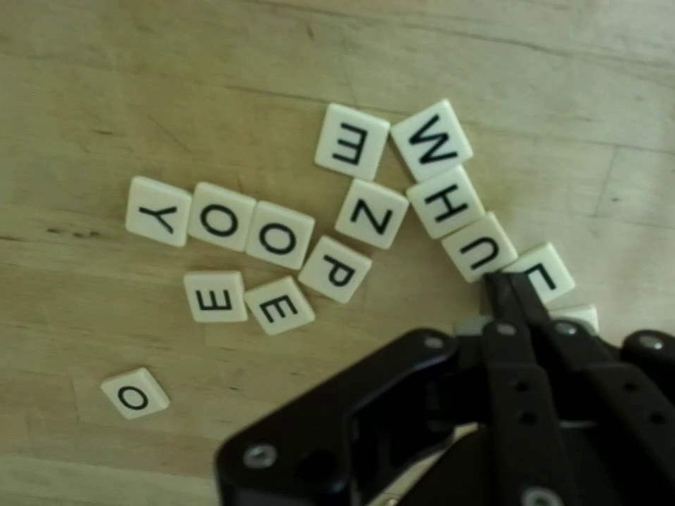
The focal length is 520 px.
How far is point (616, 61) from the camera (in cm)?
14.3
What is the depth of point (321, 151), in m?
0.15
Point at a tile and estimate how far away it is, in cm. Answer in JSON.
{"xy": [157, 215], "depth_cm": 16.2}
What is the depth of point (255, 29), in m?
0.14
